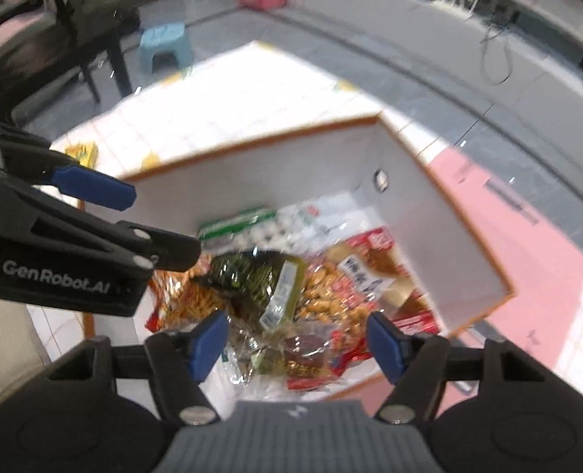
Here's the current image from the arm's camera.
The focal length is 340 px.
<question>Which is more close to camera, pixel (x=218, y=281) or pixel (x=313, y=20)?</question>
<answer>pixel (x=218, y=281)</answer>
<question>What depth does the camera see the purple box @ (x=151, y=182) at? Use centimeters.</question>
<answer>can't see any purple box</answer>
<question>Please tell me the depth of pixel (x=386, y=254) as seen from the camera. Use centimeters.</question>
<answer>roughly 34.6 centimetres</answer>
